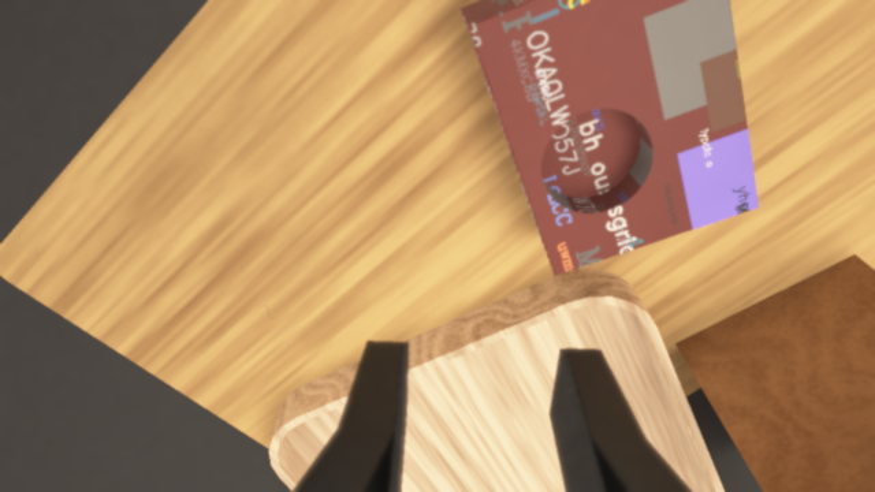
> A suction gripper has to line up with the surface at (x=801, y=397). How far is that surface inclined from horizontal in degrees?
90°
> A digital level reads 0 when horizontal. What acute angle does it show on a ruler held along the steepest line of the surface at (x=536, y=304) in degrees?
90°
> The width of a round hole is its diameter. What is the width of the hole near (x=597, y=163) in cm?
2.9 centimeters
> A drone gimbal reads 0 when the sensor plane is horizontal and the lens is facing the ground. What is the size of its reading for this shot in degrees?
29°
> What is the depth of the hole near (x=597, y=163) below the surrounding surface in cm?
1.0 centimeters
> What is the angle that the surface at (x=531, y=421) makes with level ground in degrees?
0°
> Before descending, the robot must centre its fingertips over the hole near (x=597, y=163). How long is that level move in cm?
3.9 centimeters
